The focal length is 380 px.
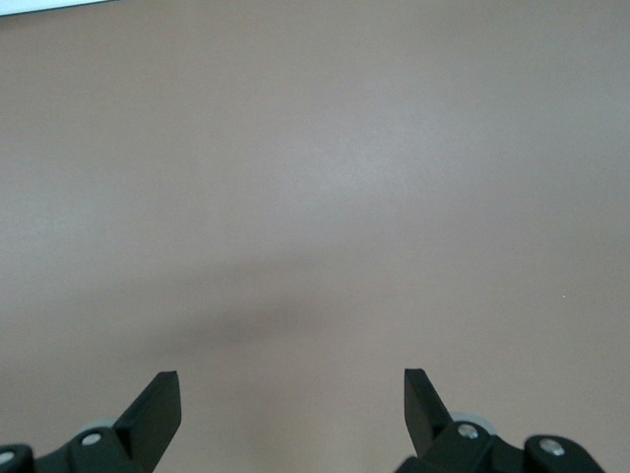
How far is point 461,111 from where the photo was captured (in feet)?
2.033

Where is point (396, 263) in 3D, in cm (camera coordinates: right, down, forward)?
(13.2, 4.3, 63.9)

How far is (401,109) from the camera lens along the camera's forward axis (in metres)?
0.619

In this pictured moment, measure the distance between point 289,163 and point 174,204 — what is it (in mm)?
203

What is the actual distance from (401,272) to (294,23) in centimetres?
44.1

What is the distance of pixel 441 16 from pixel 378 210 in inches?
12.87

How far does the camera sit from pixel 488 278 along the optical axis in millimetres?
641

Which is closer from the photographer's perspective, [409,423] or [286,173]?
[409,423]

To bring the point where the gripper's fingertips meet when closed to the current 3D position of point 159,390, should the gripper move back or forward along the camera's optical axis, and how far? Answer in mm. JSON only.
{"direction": "back", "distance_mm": 24}

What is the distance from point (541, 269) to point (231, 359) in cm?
54.8

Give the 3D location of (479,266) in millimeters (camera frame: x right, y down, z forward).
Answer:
(273, 48, 639)

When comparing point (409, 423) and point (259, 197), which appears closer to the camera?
point (409, 423)

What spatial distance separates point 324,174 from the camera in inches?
24.72

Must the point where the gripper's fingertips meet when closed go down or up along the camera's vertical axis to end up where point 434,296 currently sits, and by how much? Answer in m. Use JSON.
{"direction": "down", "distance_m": 0.038}

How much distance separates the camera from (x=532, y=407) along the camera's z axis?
2.161 ft

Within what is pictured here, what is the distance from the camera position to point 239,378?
65.3cm

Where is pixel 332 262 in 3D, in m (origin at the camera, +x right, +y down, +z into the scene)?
(0.025, 0.041, 0.639)

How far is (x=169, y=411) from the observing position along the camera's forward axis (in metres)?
0.145

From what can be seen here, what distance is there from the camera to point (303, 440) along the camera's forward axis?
66.2 cm

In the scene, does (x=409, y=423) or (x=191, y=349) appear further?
(x=191, y=349)

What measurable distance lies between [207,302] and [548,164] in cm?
61.5

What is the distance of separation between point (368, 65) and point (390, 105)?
0.073 metres

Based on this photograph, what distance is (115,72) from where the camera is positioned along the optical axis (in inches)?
24.08

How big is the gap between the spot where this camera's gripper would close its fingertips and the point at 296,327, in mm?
493

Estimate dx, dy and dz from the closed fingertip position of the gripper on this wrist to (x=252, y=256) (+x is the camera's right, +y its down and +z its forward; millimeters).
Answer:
(-98, -29, 474)
